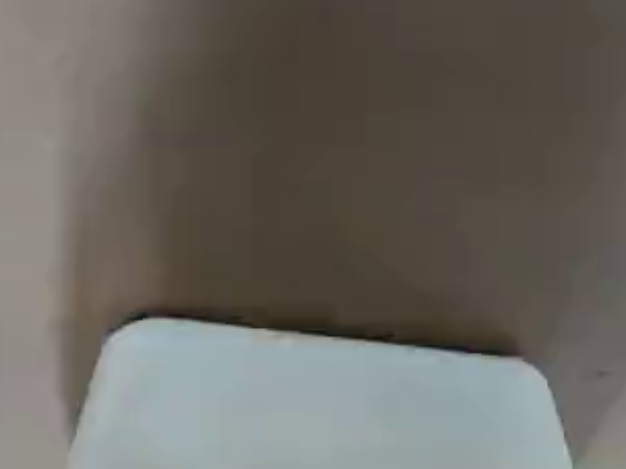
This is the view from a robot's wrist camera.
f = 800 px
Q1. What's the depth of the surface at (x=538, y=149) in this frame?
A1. 18.7 cm

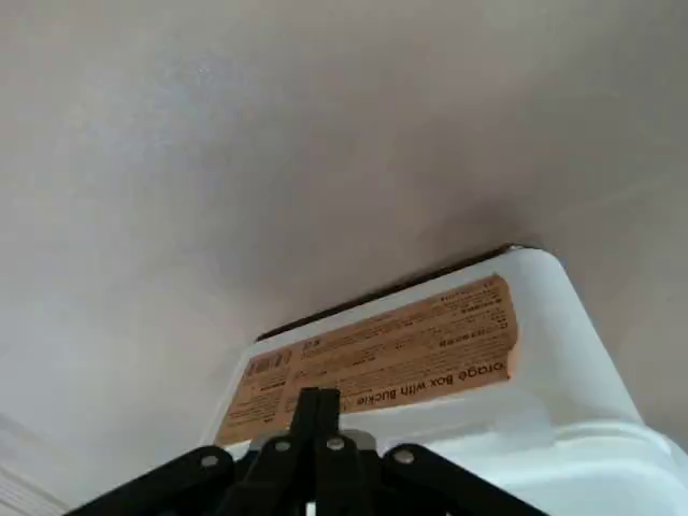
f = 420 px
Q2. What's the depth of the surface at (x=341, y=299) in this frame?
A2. 24.5 cm

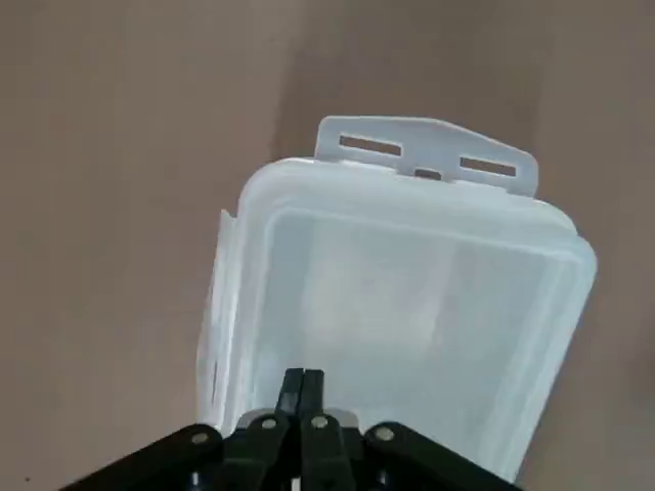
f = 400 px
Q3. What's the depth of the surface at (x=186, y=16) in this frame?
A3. 24.0 cm

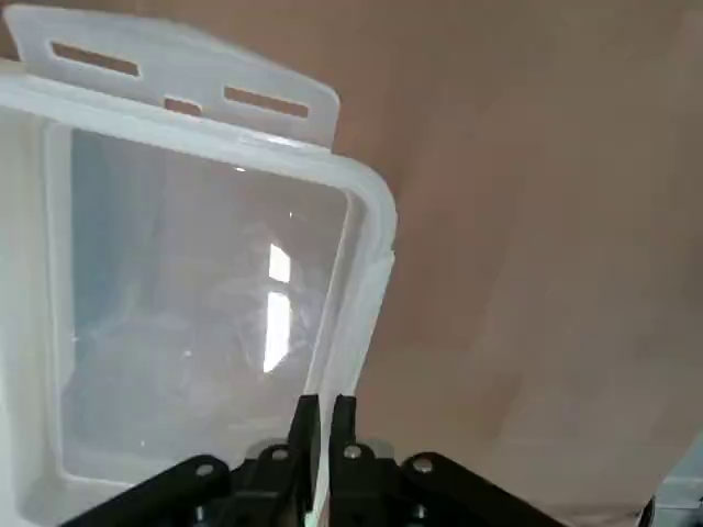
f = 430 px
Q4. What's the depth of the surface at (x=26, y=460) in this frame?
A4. 20.9 cm

